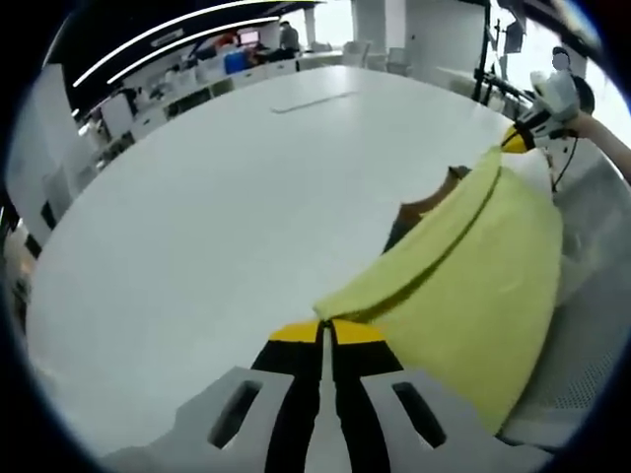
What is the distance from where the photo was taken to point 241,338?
137mm

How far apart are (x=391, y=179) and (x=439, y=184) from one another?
63 millimetres

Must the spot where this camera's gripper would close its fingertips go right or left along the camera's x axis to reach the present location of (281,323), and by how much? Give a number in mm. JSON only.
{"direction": "left", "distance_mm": 29}

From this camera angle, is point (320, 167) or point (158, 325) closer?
point (158, 325)

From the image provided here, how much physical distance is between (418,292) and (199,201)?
0.898ft

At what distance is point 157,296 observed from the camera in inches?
6.25

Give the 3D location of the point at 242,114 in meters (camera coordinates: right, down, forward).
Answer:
(-0.216, -0.310, 0.462)

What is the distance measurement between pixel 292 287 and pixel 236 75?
239.2 cm

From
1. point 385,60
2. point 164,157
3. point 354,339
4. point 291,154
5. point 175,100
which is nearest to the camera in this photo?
point 354,339

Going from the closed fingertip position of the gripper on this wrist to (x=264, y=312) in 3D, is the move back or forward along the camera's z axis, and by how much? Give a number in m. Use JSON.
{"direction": "forward", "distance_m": 0.026}

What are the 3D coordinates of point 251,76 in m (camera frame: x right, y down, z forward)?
(-0.777, -1.679, 1.701)

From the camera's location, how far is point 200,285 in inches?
6.58

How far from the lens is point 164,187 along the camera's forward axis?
28.4 cm

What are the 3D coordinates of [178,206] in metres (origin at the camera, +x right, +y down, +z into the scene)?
(-0.205, -0.036, 0.243)

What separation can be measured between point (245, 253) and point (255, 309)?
0.06m

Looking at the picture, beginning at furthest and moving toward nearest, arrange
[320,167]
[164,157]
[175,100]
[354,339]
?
1. [175,100]
2. [164,157]
3. [320,167]
4. [354,339]

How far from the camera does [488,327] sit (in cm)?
11.4

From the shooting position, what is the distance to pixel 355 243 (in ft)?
0.61

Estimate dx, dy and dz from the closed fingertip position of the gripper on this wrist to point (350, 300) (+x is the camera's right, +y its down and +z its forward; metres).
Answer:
(0.021, -0.003, 0.016)

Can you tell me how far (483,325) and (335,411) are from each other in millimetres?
127

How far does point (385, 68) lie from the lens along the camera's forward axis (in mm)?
2713

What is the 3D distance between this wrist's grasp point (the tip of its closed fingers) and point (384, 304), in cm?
4.9

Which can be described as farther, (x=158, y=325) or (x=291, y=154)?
(x=291, y=154)

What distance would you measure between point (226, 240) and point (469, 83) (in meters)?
2.34

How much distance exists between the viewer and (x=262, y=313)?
0.15 metres

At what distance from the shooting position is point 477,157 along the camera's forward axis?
274 mm

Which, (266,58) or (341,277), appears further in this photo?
(266,58)
